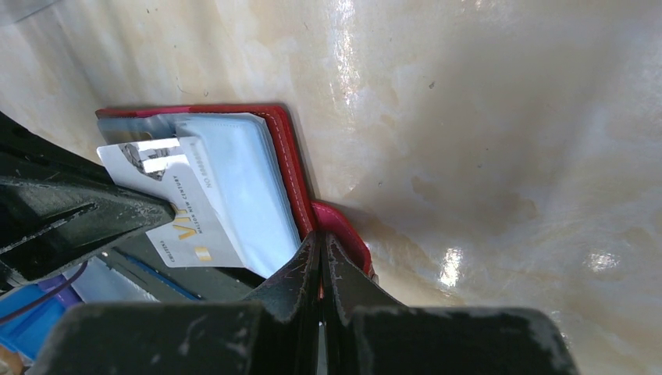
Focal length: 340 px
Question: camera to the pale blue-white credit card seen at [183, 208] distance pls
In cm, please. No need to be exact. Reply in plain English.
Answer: In camera coordinates, the pale blue-white credit card seen at [183, 208] has a depth of 18 cm.

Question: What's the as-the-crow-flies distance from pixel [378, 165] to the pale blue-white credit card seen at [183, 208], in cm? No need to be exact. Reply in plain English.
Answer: Pixel [378, 165] and the pale blue-white credit card seen at [183, 208] are 11 cm apart.

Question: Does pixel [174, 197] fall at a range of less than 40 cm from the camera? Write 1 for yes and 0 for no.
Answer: 1

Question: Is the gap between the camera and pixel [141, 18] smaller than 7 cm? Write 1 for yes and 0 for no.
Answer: 0

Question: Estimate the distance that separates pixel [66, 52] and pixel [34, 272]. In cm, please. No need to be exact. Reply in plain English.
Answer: The distance of pixel [66, 52] from pixel [34, 272] is about 13 cm.

